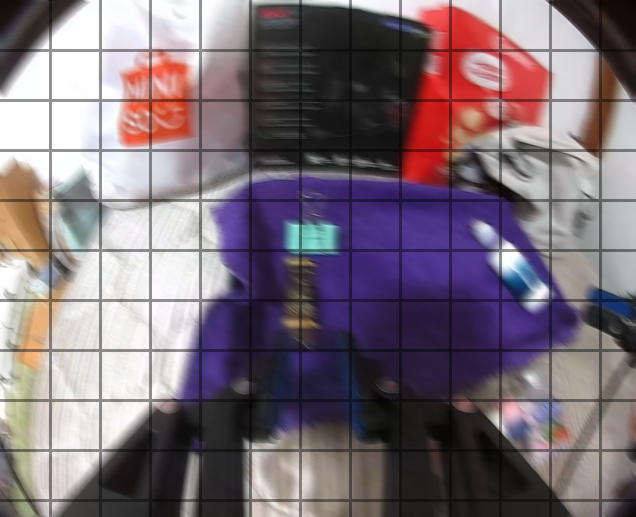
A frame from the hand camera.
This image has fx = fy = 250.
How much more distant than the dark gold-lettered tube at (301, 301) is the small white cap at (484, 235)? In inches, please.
About 2.6 inches.
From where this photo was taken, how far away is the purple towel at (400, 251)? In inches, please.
About 9.2 inches.
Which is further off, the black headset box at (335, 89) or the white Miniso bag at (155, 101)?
The black headset box.
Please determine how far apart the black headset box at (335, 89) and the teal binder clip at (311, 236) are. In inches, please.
About 7.3 inches.
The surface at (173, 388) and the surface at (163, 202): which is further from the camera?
The surface at (163, 202).
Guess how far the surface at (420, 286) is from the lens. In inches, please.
About 8.2 inches.
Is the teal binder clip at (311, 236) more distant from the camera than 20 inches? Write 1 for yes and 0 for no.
0
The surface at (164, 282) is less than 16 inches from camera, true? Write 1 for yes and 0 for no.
1
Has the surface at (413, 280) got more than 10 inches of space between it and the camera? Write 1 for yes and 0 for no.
0
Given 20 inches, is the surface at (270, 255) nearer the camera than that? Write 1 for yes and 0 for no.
1
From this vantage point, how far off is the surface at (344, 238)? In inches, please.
About 9.4 inches.
